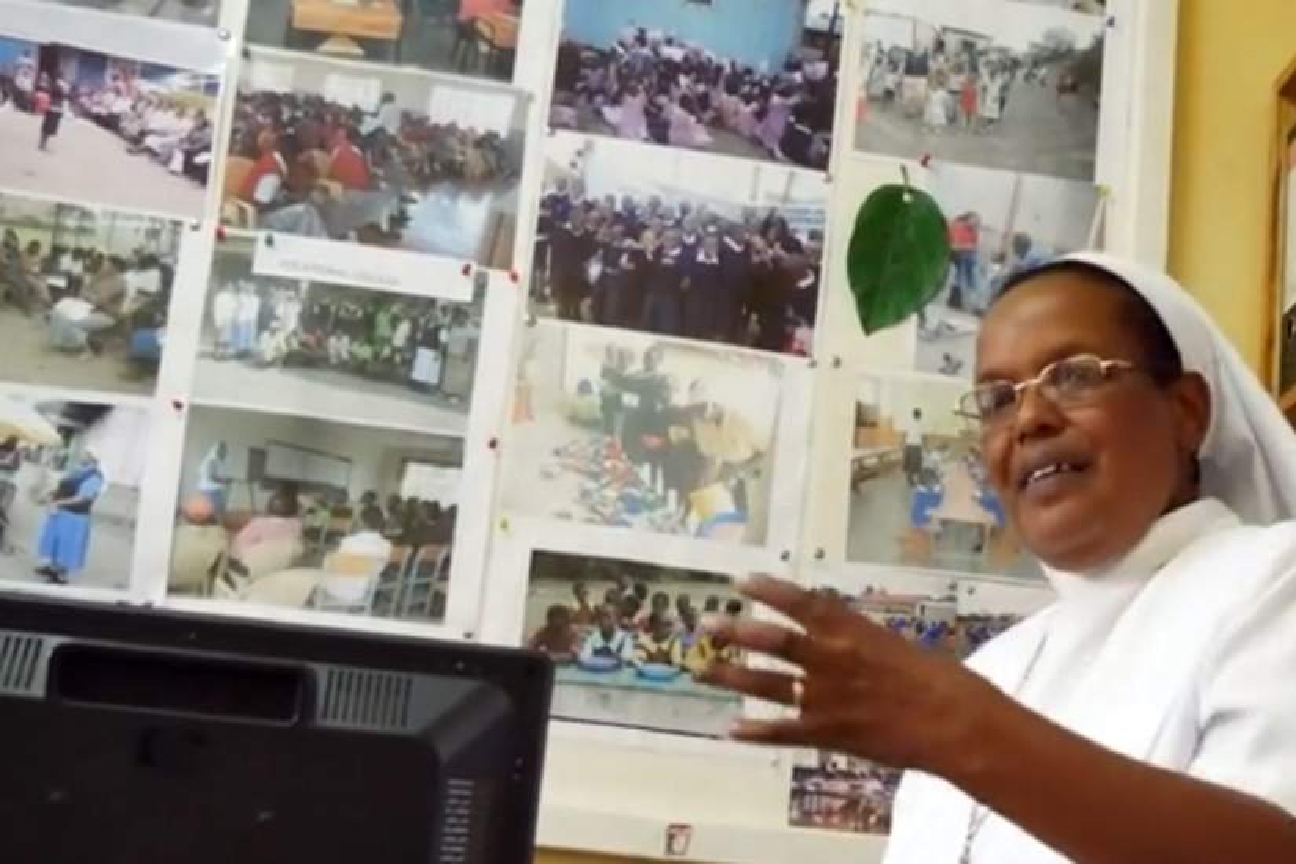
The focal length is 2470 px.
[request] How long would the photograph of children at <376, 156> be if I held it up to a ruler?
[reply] Around 0.7 ft.
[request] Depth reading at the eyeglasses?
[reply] Around 5.0 ft.
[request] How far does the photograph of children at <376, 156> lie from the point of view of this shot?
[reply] Around 6.1 ft.
